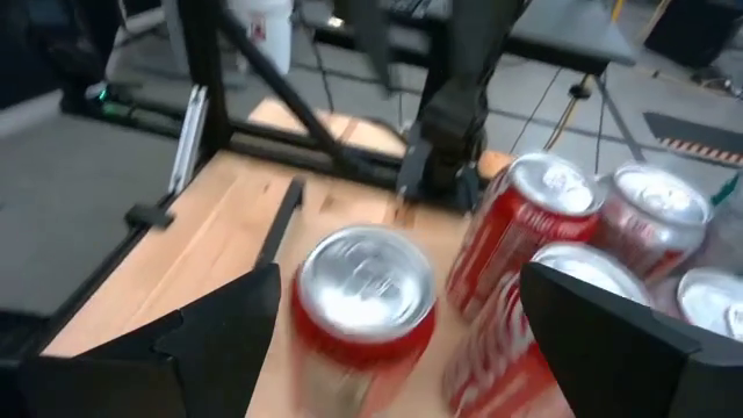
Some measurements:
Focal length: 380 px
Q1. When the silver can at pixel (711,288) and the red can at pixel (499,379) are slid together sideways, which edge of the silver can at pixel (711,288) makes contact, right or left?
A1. Left

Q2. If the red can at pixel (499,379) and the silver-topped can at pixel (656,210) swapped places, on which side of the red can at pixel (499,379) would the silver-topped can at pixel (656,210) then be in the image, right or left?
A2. Left

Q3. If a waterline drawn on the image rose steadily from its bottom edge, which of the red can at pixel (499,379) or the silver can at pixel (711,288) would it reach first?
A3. The red can

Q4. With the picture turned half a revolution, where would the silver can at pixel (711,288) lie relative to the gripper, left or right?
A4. Left

